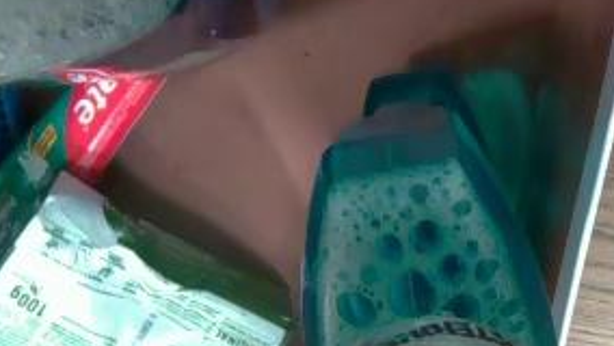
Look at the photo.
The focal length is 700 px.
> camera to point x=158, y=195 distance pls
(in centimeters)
24.9
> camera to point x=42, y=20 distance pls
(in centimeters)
11.1
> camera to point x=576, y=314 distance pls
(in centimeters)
23.4
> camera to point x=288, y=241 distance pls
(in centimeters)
24.4
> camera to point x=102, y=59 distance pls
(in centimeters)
12.5
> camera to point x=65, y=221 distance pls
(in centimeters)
21.0
